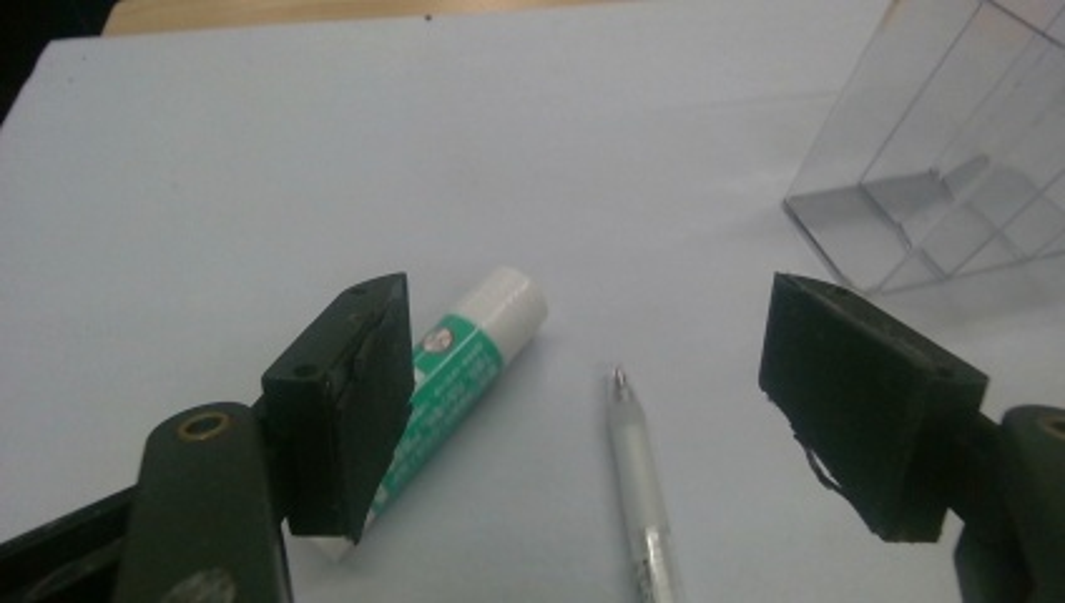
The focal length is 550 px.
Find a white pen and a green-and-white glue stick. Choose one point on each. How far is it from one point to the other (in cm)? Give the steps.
White pen: pixel (644, 483), depth ≈ 16.1 cm
Green-and-white glue stick: pixel (458, 365), depth ≈ 15.9 cm
Difference in the image plane ≈ 6.5 cm
Depth difference = 16.1 − 15.9 = 0.2 cm
Total distance = √(difference in the image plane² + depth difference²) = √(6.5² + 0.2²) = 6.5 cm
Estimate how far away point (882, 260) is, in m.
0.220
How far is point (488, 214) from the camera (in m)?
0.230
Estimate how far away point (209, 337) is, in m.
0.188
